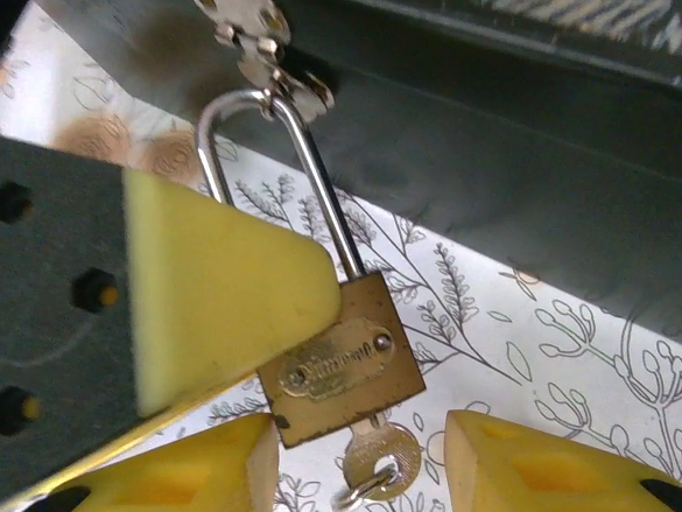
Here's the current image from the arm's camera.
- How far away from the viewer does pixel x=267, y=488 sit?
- Roughly 8.5 cm from the viewpoint.
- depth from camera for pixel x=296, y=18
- About 8.0 cm from the camera.
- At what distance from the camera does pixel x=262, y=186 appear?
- Looks like 16.1 cm.
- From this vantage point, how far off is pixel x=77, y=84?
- It's about 20.3 cm away.
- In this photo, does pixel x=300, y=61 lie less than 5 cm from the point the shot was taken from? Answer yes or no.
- no
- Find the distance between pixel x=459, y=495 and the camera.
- Somewhere near 8.2 cm.
